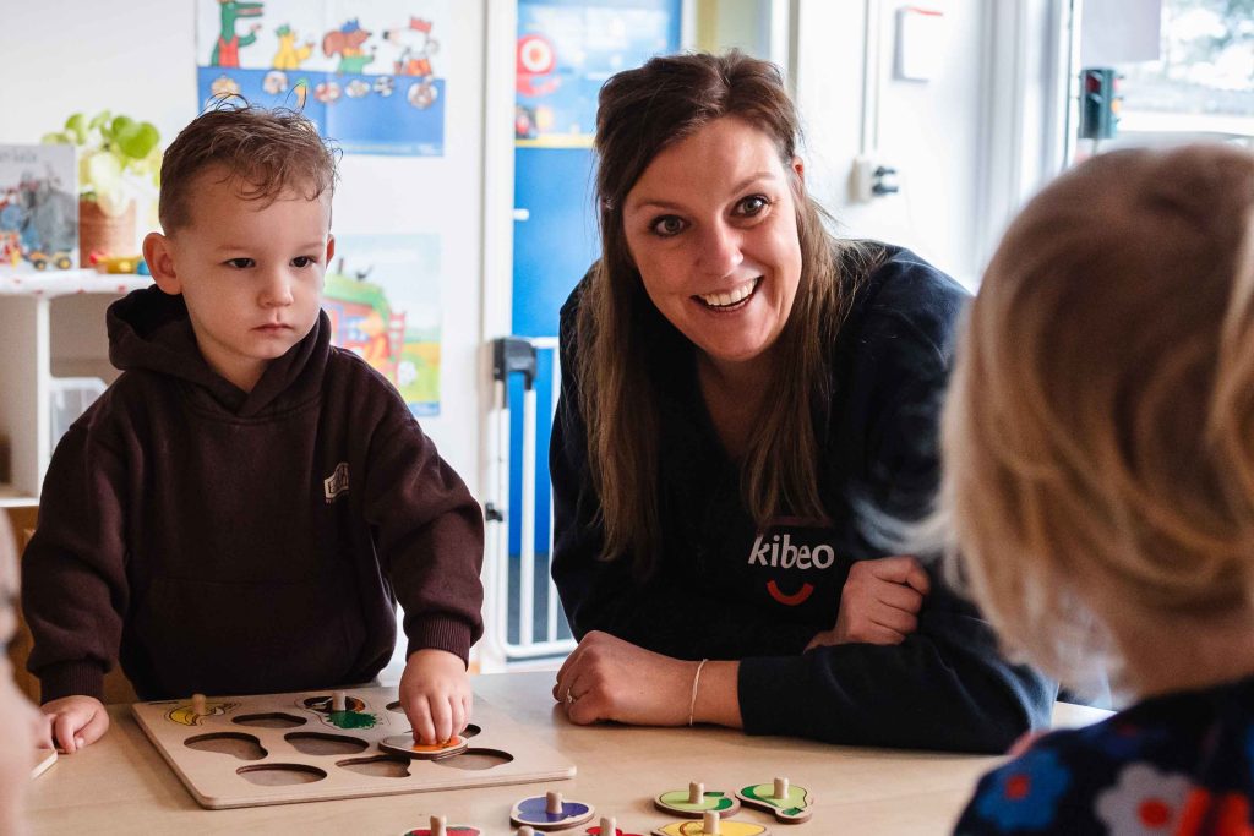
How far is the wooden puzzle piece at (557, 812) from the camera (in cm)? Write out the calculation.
Edges: (510, 811), (595, 811)
Actual size ~ 5.9 cm
Size in the image = 595 - 510 = 85 px
Focal length ~ 1470 px
Depth = focal length * actual size / size in the image = 1470 * 5.9 / 85 = 102.0 cm
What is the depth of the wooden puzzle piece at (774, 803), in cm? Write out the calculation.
Edges: (742, 787), (807, 820)
Actual size ~ 5.4 cm
Size in the image = sqrt((807 - 742)**2 + (820 - 787)**2) = 73 px
Depth = focal length * actual size / size in the image = 1470 * 5.4 / 73 = 108.7 cm
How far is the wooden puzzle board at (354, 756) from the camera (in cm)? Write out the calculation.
Edges: (167, 764), (546, 739)
Actual size ~ 30.5 cm
Size in the image = sqrt((546 - 167)**2 + (764 - 739)**2) = 380 px
Depth = focal length * actual size / size in the image = 1470 * 30.5 / 380 = 118.0 cm
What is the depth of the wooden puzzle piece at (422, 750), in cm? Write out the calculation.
Edges: (378, 743), (467, 749)
Actual size ~ 7.2 cm
Size in the image = sqrt((467 - 378)**2 + (749 - 743)**2) = 89 px
Depth = focal length * actual size / size in the image = 1470 * 7.2 / 89 = 118.9 cm
